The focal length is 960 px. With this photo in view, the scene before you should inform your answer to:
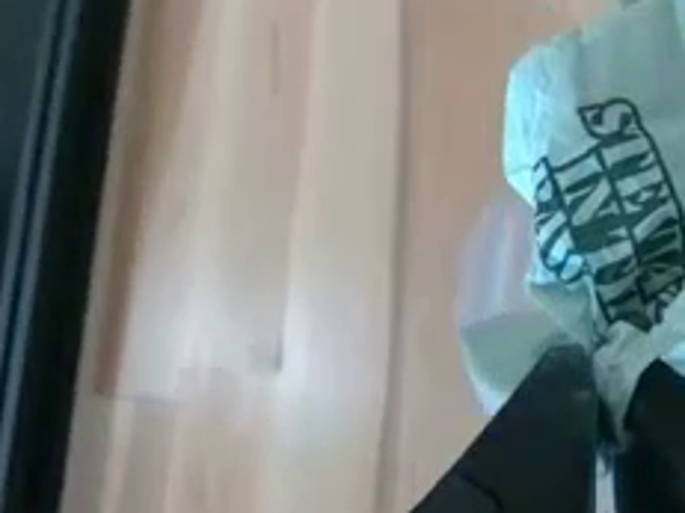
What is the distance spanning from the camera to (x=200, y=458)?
28.5 centimetres

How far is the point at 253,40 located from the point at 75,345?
0.383 feet

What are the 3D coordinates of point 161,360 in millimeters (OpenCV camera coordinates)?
(-53, 31, 305)

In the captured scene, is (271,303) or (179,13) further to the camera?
(179,13)

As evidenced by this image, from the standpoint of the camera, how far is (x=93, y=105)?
34.5cm

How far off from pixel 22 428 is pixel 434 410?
0.158 meters

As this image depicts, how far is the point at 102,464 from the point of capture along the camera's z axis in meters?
0.317

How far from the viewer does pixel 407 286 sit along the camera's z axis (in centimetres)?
24.1

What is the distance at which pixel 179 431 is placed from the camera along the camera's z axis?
293 mm

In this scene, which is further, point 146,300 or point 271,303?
point 146,300

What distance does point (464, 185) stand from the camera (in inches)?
9.20

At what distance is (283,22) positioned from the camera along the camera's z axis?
11.54 inches

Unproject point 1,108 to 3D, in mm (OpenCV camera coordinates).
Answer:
(-735, -330, 2267)

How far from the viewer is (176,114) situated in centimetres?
32.2

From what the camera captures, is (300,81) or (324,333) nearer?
(324,333)

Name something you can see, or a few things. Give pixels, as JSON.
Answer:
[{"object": "Stevia packet", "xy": [633, 209]}]

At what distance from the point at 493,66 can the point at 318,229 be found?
0.220ft

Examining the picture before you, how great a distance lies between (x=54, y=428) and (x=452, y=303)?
0.160 meters
